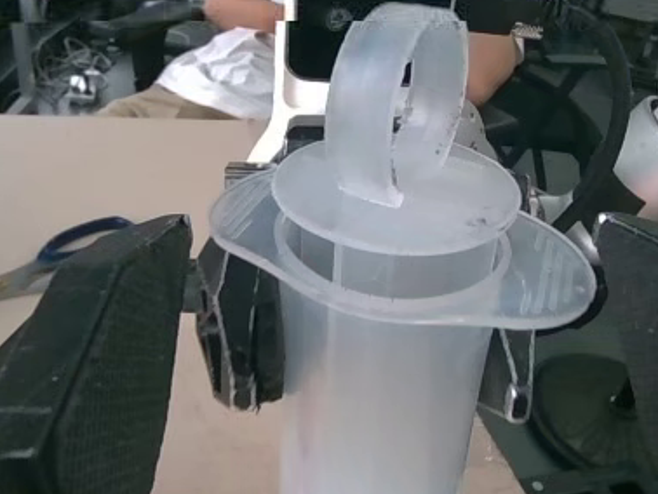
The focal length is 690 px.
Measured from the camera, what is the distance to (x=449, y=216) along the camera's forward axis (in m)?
0.100

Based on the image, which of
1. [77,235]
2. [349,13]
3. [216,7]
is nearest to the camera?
[349,13]

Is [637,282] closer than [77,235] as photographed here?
Yes

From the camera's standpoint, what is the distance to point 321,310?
10.3 centimetres

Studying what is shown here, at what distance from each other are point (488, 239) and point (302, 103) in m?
0.111

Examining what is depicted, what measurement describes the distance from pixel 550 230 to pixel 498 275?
16 mm

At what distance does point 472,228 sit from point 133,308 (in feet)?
0.156

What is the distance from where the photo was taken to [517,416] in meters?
0.115

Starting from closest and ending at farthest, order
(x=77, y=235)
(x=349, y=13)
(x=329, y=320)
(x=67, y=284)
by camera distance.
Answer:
(x=67, y=284), (x=329, y=320), (x=349, y=13), (x=77, y=235)

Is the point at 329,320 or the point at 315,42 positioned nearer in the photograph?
the point at 329,320

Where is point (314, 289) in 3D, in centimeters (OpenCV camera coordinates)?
(-0.2, 0.6, 9.9)

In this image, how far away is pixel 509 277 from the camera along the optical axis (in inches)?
4.09

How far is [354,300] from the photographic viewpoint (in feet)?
0.318

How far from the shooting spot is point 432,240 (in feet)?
0.312

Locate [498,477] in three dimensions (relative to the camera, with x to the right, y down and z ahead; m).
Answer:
(0.089, 0.120, 0.368)

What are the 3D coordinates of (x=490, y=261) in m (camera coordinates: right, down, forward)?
(0.024, 0.002, 0.104)

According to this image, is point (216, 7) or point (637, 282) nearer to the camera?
point (637, 282)

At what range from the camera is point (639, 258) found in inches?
3.58

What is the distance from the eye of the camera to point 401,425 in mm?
111

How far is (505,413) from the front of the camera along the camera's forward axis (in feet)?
0.381

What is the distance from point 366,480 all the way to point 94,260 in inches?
2.46

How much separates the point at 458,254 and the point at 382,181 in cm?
1.5

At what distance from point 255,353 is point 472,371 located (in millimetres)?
35
